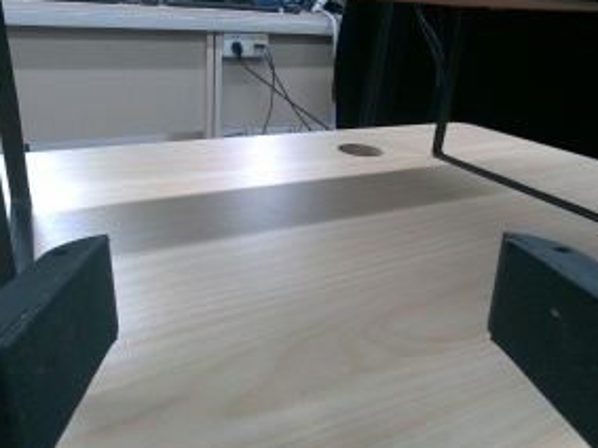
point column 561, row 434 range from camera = 19.1 cm
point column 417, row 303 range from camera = 27.6 cm
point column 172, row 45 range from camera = 117.8 cm
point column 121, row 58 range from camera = 112.8 cm
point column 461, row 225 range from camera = 39.3 cm
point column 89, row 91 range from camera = 112.5 cm
